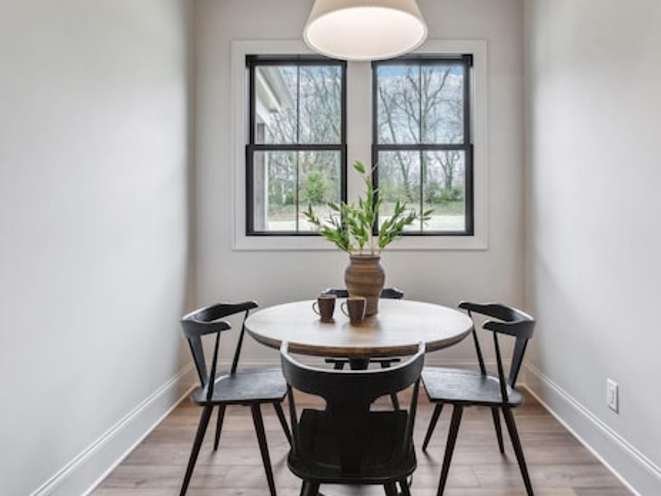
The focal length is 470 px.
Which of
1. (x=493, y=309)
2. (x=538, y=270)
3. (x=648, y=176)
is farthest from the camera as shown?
(x=538, y=270)

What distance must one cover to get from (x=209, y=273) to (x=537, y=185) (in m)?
2.27

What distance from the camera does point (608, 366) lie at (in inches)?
82.9

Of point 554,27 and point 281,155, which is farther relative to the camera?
point 281,155

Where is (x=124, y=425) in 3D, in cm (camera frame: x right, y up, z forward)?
(-99, -85, 236)

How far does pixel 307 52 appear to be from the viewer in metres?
3.22

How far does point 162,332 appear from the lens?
110 inches

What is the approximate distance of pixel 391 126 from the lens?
3280mm

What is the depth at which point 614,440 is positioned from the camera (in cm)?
206

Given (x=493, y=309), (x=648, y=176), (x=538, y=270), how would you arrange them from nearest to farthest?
(x=648, y=176), (x=493, y=309), (x=538, y=270)

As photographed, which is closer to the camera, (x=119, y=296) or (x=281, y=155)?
(x=119, y=296)

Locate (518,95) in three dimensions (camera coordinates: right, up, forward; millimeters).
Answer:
(1297, 1051, 3117)

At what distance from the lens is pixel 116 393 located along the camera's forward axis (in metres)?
2.29

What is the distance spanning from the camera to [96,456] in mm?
2112

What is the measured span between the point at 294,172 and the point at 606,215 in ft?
6.56

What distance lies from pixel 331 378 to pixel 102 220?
141 cm

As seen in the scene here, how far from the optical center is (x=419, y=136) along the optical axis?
3280mm

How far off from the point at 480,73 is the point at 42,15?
2.51 metres

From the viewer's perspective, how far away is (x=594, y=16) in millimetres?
2153

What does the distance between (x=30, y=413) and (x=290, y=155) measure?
2167mm

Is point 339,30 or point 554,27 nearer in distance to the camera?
point 339,30

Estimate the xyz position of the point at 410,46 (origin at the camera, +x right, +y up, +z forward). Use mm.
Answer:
(345, 865, 1968)

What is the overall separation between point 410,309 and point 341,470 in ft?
3.06
